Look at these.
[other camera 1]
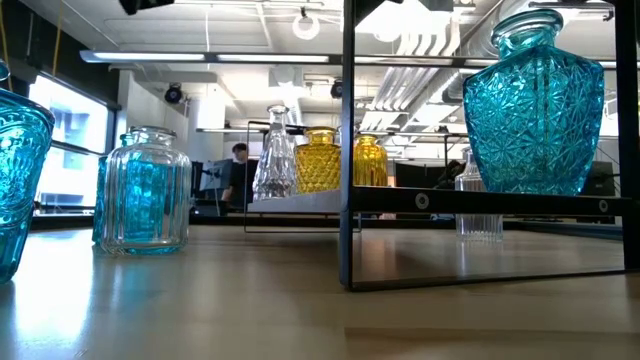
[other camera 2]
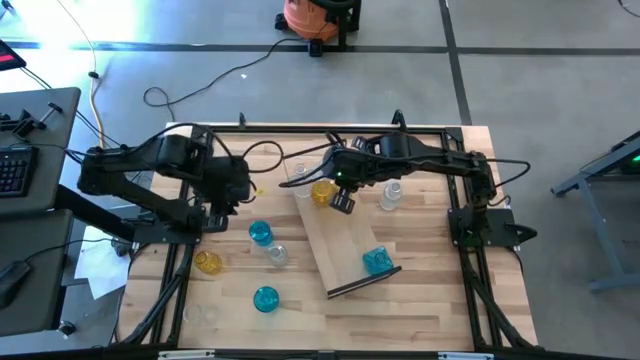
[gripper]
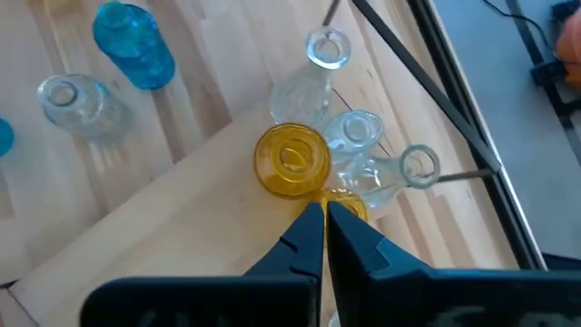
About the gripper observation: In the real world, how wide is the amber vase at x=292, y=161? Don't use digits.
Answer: Seventy millimetres
